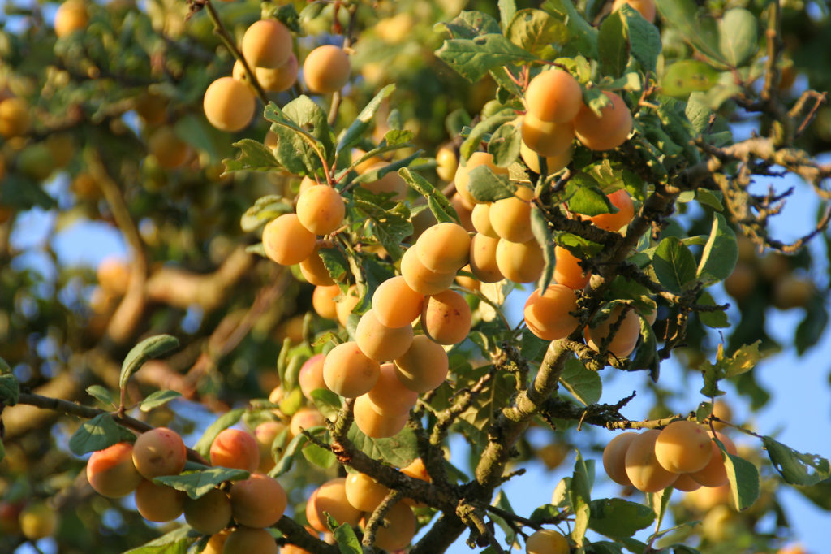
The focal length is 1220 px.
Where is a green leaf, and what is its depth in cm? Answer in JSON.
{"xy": [481, 55], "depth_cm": 61.3}
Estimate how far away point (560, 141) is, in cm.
60.1
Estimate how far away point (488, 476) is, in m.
0.808
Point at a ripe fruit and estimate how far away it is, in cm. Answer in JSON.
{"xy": [604, 125], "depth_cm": 58.8}
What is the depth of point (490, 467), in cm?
80.3
